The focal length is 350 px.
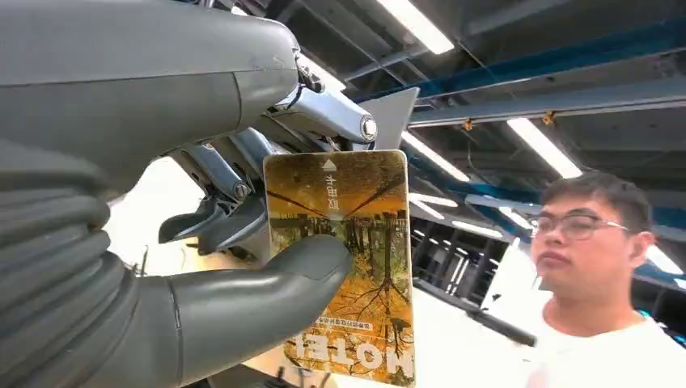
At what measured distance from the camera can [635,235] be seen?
539 millimetres

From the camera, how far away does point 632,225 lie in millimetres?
540

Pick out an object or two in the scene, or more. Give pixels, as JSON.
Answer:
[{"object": "card", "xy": [374, 279]}]
